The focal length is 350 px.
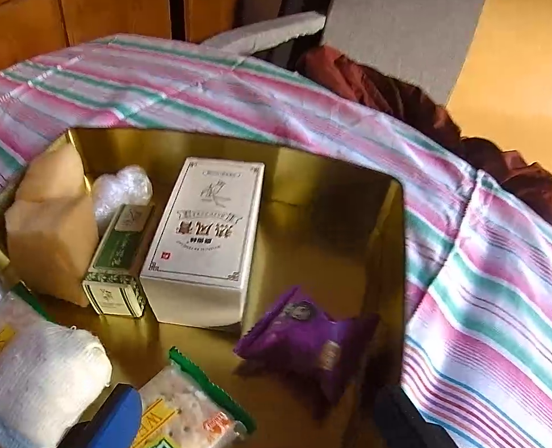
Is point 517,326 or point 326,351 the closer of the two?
point 326,351

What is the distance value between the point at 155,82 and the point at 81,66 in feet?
0.693

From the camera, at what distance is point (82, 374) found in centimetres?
13.4

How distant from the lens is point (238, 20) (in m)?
1.240

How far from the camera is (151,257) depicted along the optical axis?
167 millimetres

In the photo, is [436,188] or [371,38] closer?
[436,188]

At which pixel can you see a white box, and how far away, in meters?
(207, 241), 0.177 meters

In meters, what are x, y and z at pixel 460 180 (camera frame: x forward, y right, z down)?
(0.323, 0.189, -0.053)

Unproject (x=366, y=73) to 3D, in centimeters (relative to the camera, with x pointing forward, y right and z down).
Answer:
(50.0, 14.1, -24.1)

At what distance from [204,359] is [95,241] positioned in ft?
0.325

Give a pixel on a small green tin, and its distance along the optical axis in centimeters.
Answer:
(120, 258), 19.0 centimeters

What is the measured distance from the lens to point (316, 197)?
256 mm

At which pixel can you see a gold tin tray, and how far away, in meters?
[321, 167], 0.239 meters

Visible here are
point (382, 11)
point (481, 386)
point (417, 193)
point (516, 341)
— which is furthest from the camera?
point (382, 11)

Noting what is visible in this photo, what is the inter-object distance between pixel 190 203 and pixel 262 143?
75mm

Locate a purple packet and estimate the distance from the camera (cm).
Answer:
[310, 341], 16.2 cm

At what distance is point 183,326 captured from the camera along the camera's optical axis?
19.5cm

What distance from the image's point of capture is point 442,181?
12.62 inches

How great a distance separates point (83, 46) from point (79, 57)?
0.287ft

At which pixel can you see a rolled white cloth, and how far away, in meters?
[38,394], 0.116 meters

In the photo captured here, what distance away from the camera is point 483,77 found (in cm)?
68.0

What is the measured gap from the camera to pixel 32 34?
0.622 m
